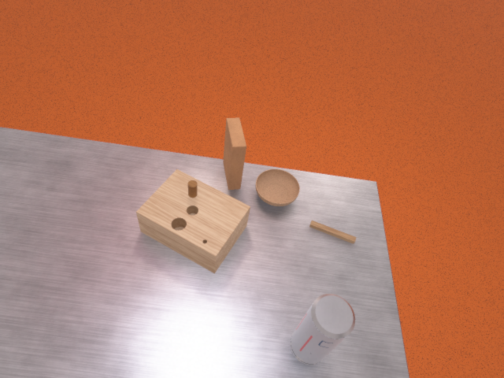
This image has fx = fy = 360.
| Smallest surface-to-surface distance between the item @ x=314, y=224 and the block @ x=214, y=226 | 11.4cm |
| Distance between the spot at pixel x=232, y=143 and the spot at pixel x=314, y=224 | 20.8cm |
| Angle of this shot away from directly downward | 39 degrees |
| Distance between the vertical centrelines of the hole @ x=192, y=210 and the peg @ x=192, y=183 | 3.3cm |
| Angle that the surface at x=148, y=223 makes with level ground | 89 degrees |
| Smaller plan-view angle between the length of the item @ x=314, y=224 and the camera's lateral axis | 21 degrees |
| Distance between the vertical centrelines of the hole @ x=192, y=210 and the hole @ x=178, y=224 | 3.3cm |
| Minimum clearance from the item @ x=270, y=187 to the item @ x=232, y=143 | 2.7cm |
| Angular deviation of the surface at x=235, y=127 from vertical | 90 degrees |
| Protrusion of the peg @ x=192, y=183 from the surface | 2.8cm |
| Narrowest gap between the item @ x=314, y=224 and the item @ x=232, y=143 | 14.7cm |
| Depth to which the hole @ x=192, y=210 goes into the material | 2.3cm |
